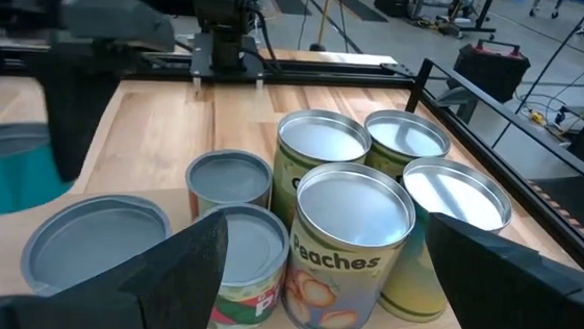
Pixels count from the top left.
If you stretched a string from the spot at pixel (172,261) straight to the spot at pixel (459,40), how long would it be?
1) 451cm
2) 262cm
1
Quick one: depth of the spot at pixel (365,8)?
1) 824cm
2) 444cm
2
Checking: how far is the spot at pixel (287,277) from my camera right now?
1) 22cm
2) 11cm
1
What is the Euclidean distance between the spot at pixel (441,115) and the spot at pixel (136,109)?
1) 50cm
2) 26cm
1
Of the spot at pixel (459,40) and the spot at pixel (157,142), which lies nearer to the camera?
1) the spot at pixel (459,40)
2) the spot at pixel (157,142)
2
